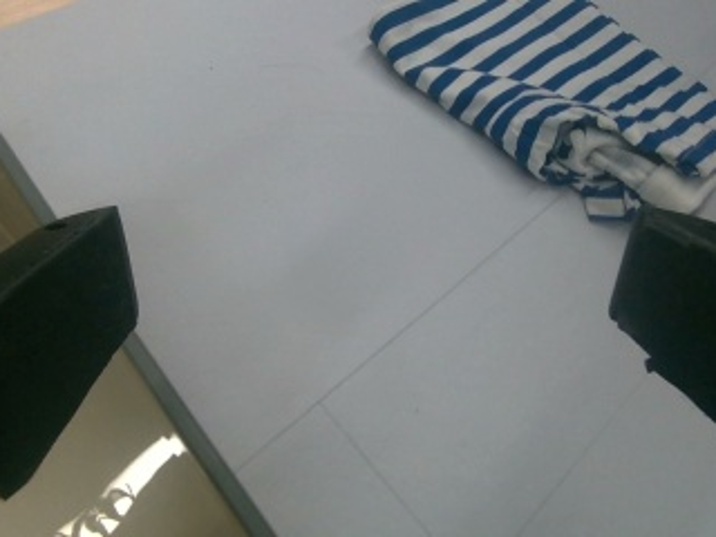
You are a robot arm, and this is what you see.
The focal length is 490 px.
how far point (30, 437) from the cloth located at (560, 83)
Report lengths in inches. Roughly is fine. Around 13in.
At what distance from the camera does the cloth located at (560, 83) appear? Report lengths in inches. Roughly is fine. Approximately 12in.
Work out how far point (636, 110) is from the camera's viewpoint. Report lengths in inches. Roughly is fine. Roughly 11in.
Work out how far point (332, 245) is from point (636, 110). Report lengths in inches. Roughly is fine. Around 8in.
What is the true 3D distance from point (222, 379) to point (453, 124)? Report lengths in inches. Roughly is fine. ~8in
